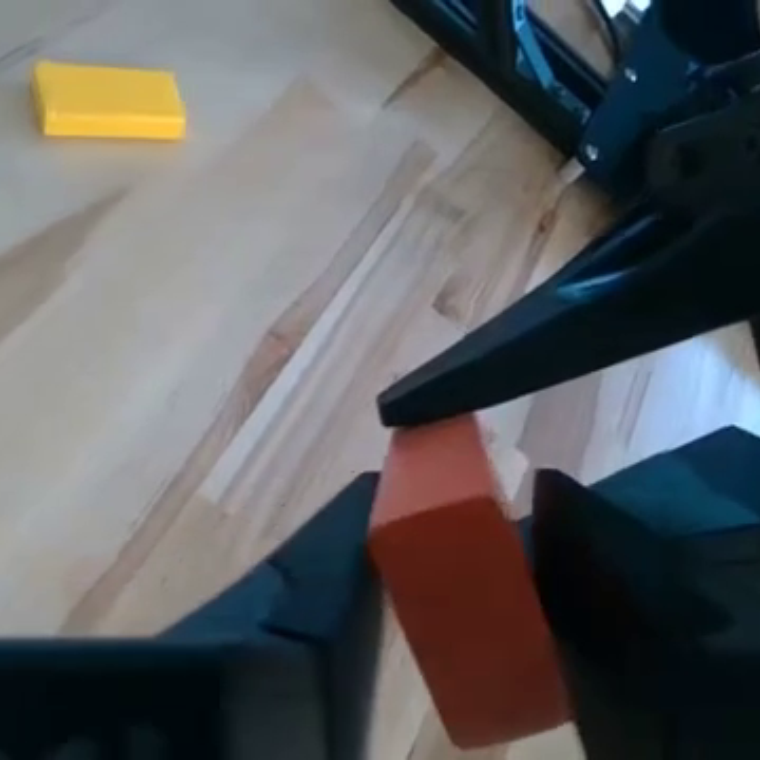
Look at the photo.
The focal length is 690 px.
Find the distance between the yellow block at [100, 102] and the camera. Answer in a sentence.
In this image, the depth of the yellow block at [100, 102] is roughly 30.4 centimeters.
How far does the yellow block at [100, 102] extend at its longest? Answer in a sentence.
Measured end to end, the yellow block at [100, 102] is approximately 6.3 centimeters.
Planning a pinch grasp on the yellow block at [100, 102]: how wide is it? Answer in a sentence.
The real-world width of the yellow block at [100, 102] is close to 3.2 centimeters.
